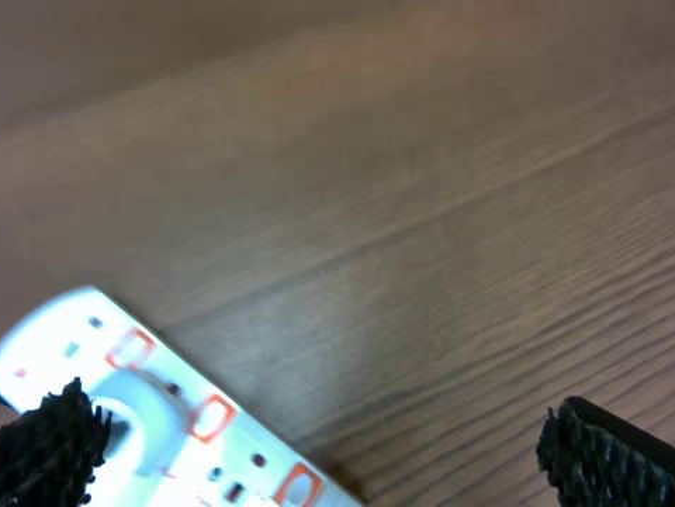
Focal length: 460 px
How far away from the viewer does the point at (454, 248) sit? A rough figure will do. 11 in.
Quick one: the point at (63, 323) or the point at (34, 44), which is farther out from the camera? The point at (34, 44).
Quick one: depth of the point at (495, 242)? A rough figure will do. 11 in.
